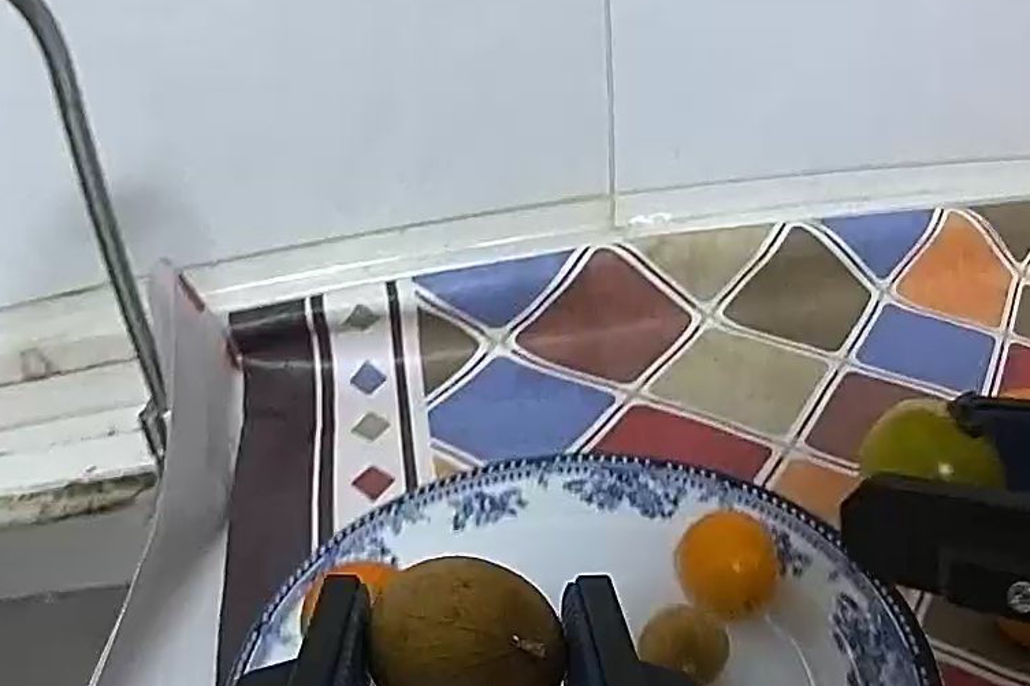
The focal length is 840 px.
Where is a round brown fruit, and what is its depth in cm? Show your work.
Location: (469, 644)
Opposite edges: (369, 649), (562, 642)
Span in pixels = √((562 − 369)² + (649 − 642)²) = 193 px
True span ≈ 2.5 cm
Depth = focal length × true span ÷ span in pixels = 840 × 2.5 ÷ 193 = 10.9 cm
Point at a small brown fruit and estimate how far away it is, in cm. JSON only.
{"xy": [684, 641], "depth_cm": 23.5}
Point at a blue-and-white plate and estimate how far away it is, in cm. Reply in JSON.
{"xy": [887, 621], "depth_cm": 24.1}
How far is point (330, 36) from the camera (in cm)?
34.7
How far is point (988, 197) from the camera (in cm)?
43.7
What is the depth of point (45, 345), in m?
0.392
